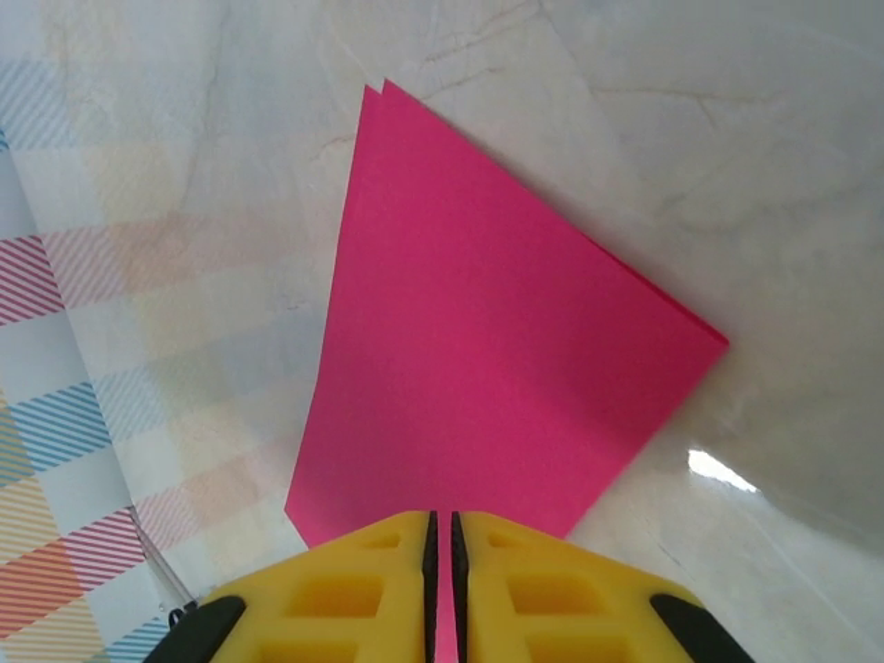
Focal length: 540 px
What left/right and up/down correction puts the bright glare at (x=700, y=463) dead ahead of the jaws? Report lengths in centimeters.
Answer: 4.5 cm to the right, then 1.0 cm up
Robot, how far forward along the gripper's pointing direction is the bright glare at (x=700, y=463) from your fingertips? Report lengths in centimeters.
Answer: 0.7 cm
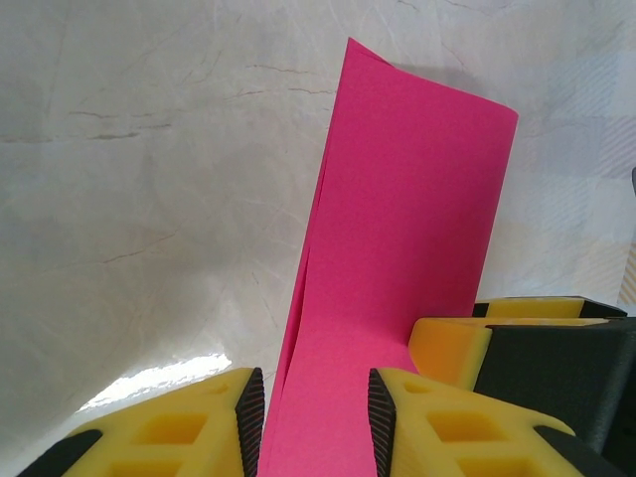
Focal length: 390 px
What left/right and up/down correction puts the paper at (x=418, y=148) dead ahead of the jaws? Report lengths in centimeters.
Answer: 4.0 cm to the right, then 3.9 cm up
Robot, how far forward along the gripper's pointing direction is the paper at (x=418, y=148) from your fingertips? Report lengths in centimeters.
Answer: 7.9 cm
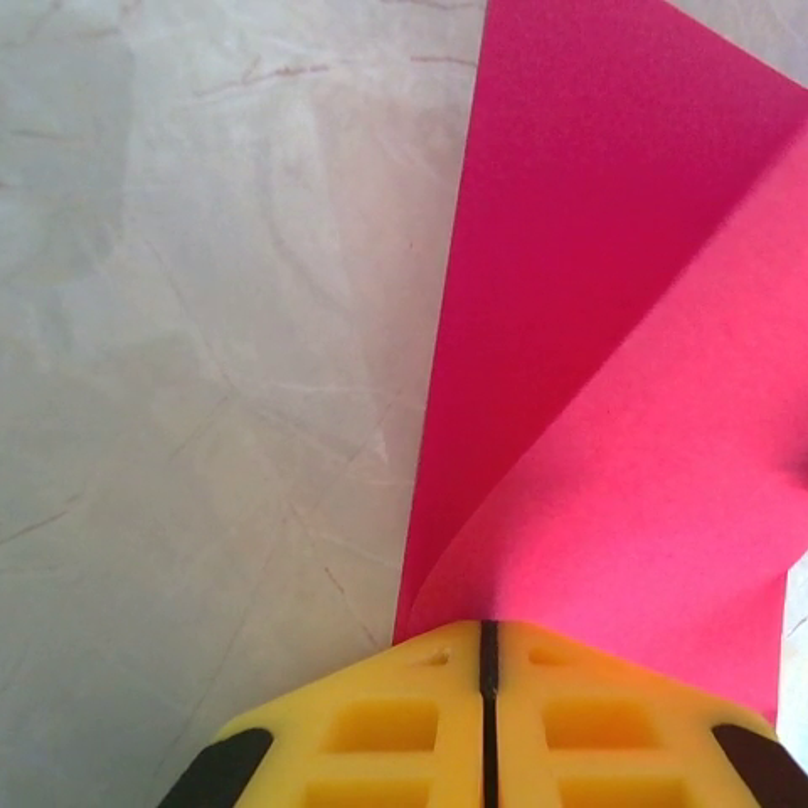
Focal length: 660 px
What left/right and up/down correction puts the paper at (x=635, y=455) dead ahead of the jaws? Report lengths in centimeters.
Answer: 2.2 cm to the right, then 2.3 cm up
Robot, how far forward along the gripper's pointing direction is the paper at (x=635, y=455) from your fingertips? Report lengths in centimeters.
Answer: 1.6 cm
